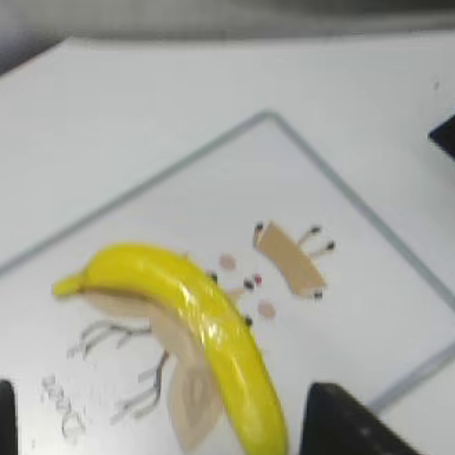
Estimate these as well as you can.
Q1. What's the straight-line gap from fingertip to the banana?
A1. Approximately 30.6 cm.

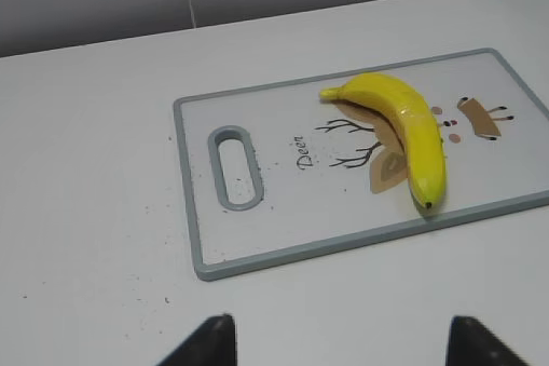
Q2. What's the straight-line gap from fingertip to the board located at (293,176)?
A2. Approximately 36.5 cm.

